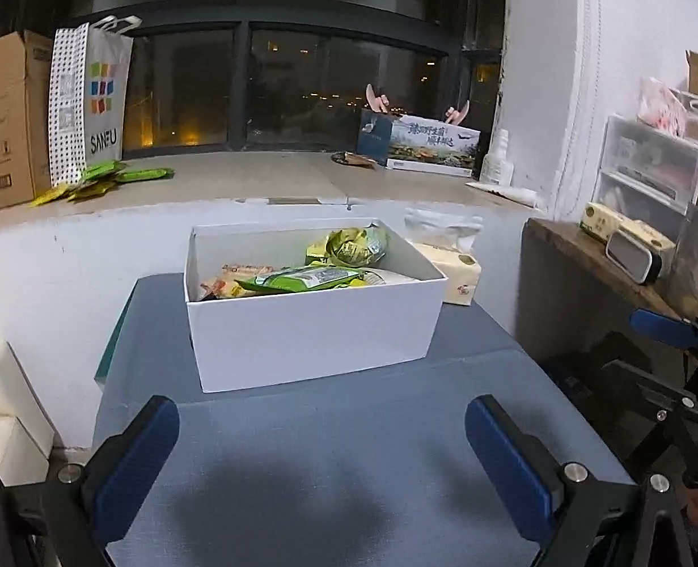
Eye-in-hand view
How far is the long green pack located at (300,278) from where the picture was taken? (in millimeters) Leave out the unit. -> 348
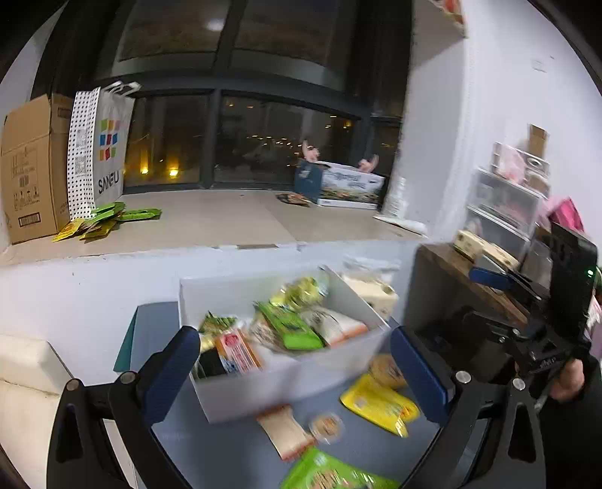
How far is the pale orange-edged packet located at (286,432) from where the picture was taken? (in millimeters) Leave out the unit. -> 246
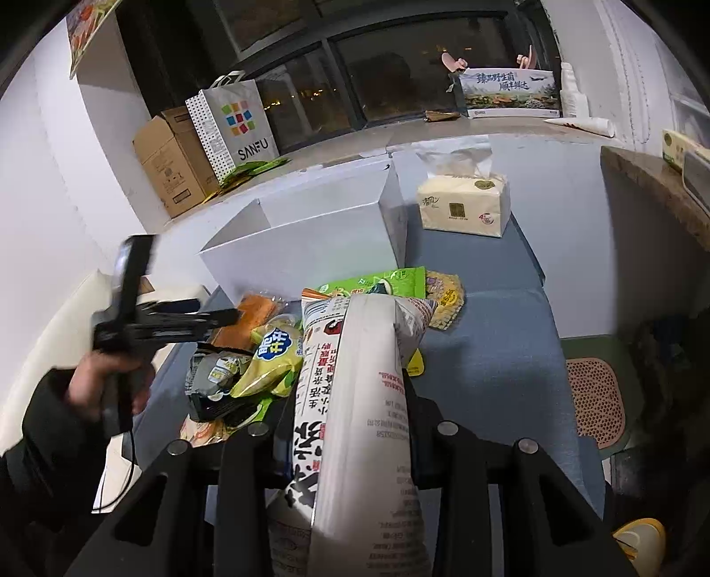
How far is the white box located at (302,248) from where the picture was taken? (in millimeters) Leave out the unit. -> 316
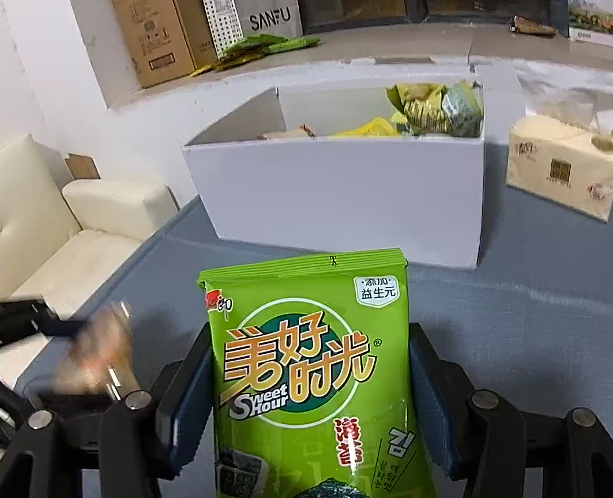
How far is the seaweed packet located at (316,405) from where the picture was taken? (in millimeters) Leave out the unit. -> 91
